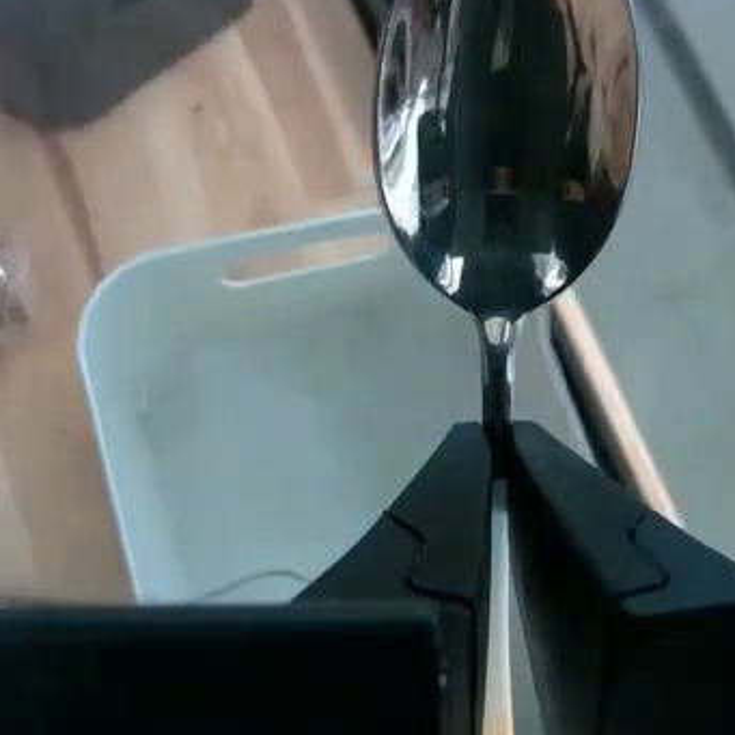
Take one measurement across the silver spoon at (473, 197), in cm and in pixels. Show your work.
True span ≈ 3.3 cm
Opposite edges: (382, 197), (621, 197)
Span in the image = 621 - 382 = 239 px
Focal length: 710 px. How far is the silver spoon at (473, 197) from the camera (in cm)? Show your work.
Distance = focal length × true span / span in the image = 710 × 3.3 / 239 = 9.8 cm
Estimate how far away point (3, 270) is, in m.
0.215
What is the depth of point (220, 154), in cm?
28.2
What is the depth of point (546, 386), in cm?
23.8
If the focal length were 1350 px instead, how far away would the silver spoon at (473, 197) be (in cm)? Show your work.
Distance = focal length × true span / span in the image = 1350 × 3.3 / 239 = 18.6 cm
